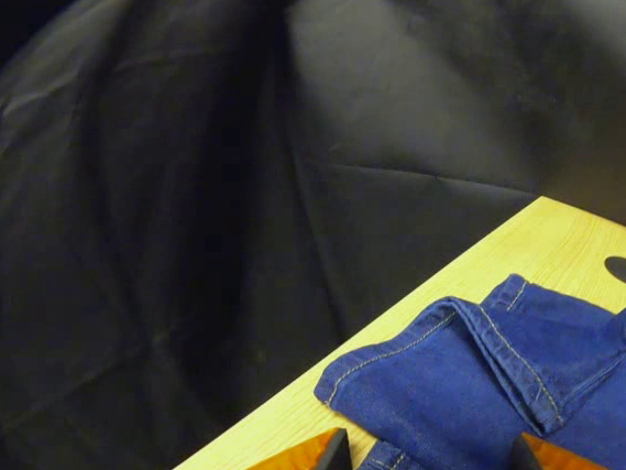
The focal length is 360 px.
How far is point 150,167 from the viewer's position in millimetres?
421

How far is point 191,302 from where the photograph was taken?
521 millimetres

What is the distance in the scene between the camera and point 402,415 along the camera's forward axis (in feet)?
0.427

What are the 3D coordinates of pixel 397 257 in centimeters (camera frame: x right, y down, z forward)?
(12.8, 3.7, 52.2)

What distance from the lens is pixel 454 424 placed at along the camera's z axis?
0.398 feet

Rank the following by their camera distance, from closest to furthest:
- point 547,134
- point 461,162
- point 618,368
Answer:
point 618,368
point 547,134
point 461,162

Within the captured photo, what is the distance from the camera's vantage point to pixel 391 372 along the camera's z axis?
0.509 ft

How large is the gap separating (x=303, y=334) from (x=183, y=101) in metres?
0.483

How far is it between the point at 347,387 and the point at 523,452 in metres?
0.086

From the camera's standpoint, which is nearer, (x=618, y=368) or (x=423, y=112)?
(x=618, y=368)

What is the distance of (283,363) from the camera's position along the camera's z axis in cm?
61.7

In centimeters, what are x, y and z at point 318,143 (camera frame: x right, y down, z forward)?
(0.0, -16.0, 53.3)

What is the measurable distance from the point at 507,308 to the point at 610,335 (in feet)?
0.224

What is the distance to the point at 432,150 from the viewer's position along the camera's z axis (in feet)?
1.433

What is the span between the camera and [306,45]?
19.09 inches

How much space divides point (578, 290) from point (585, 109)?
9.86 inches

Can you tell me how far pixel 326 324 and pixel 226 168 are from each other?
35.8cm

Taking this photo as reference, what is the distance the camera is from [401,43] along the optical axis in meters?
0.412

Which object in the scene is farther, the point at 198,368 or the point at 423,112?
the point at 198,368

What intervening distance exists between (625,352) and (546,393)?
0.067m

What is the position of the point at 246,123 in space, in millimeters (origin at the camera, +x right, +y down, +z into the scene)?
(-111, -192, 514)

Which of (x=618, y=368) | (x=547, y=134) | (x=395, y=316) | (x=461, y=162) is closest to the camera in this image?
(x=618, y=368)

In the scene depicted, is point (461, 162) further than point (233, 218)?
No
